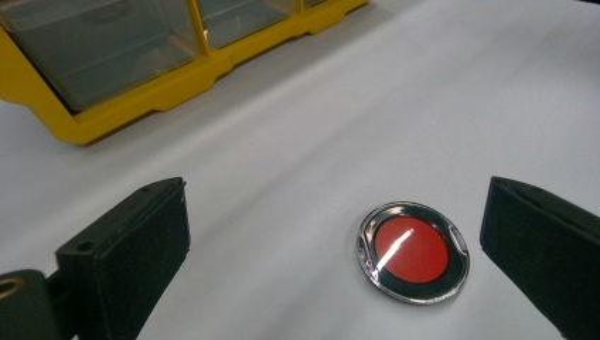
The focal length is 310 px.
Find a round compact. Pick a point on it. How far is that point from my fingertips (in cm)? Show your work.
Where the fingertips would meet: at (328, 187), depth ≈ 11.2 cm
Round compact: at (413, 252), depth ≈ 17.3 cm
Forward = object depth − fingertip depth = 17.3 − 11.2 = 6.1 cm
Right of the fingertips ≈ 5.4 cm
Down from the fingertips ≈ 4.1 cm
Distance = √(forward² + right² + down²) = √(6.1² + 5.4² + 4.1²) = 9.1 cm
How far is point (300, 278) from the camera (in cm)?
17.2
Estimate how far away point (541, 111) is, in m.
0.259
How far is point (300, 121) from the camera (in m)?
0.258
